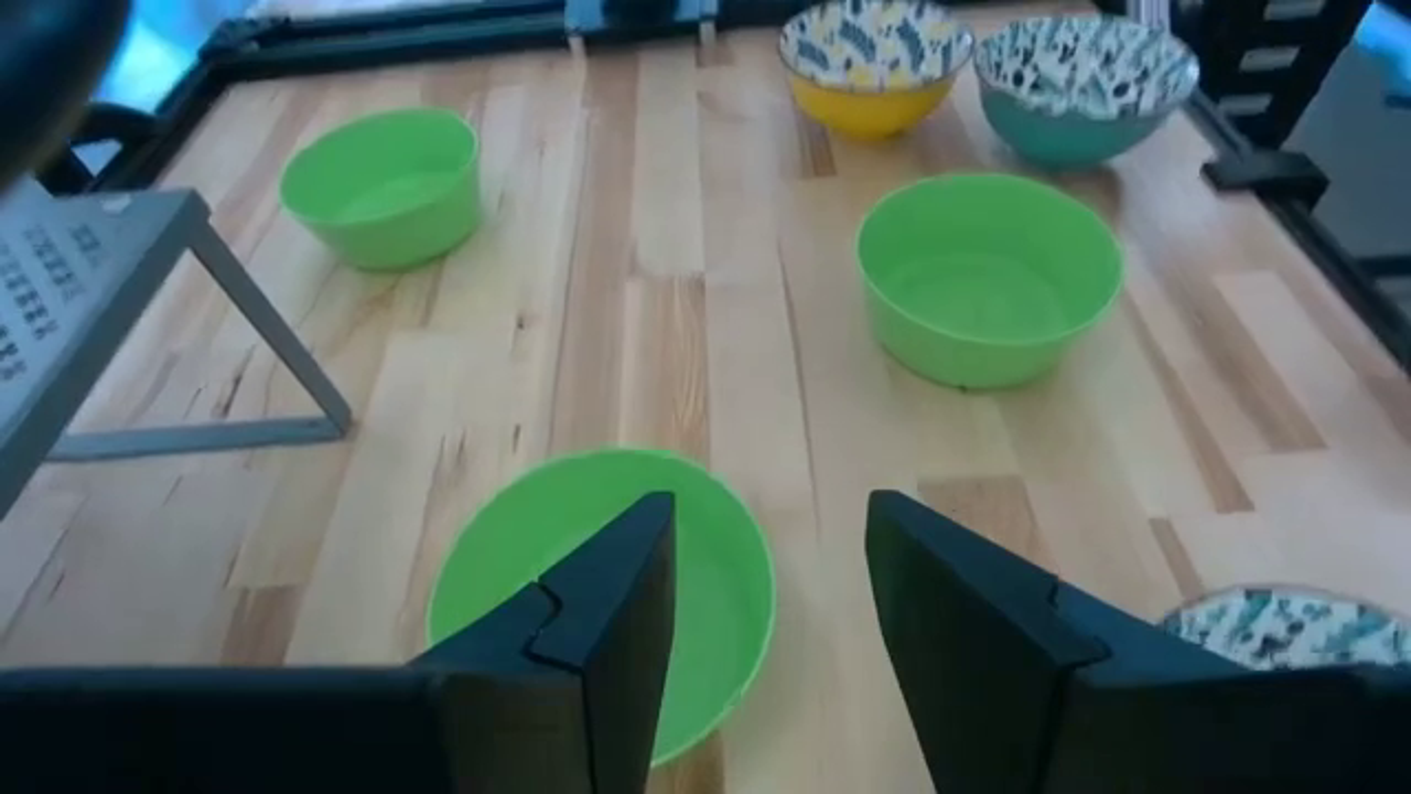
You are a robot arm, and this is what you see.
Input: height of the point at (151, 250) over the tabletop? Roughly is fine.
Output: around 13 centimeters
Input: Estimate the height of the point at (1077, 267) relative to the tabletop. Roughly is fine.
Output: around 3 centimeters
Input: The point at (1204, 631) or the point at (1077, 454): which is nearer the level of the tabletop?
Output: the point at (1077, 454)
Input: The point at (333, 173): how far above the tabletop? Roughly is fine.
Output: around 3 centimeters
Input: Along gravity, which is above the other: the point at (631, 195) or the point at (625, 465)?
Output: the point at (625, 465)
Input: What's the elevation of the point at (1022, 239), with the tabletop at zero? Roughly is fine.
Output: around 2 centimeters
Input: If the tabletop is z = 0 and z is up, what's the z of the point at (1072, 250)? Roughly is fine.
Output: around 3 centimeters
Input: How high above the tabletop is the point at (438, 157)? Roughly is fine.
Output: around 2 centimeters
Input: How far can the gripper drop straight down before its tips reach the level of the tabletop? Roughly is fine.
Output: around 17 centimeters
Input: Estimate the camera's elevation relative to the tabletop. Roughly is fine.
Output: around 27 centimeters
